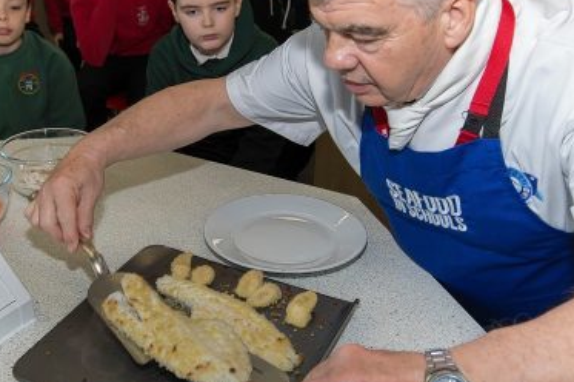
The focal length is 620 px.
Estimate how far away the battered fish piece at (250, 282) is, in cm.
93.8
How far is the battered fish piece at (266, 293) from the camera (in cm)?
91.3
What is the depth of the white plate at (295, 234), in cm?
110.8
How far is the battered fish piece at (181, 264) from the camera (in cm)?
98.3
